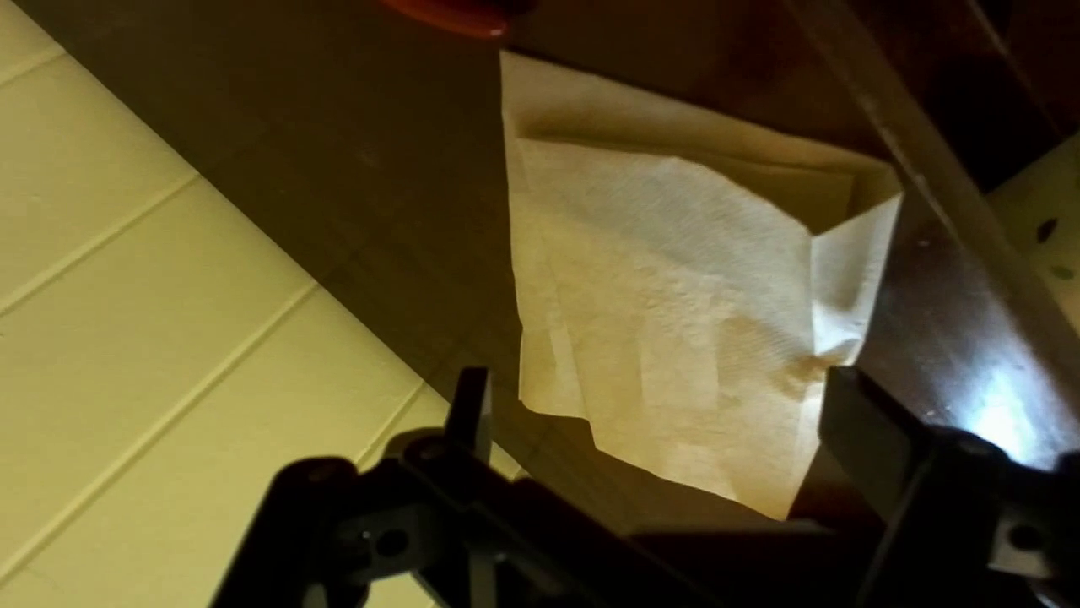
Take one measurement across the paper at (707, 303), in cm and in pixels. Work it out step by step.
True size ~ 11.0 cm
Edges: (512, 245), (858, 348)
Size in the image = sqrt((858 - 512)**2 + (348 - 245)**2) = 361 px
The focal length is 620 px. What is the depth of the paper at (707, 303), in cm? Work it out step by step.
Distance = focal length * true size / size in the image = 620 * 11.0 / 361 = 18.9 cm
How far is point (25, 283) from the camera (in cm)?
27.6
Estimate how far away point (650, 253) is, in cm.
18.0
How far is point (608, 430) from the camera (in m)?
0.269
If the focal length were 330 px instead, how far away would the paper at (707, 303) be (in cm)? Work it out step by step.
Distance = focal length * true size / size in the image = 330 * 11.0 / 361 = 10.1 cm
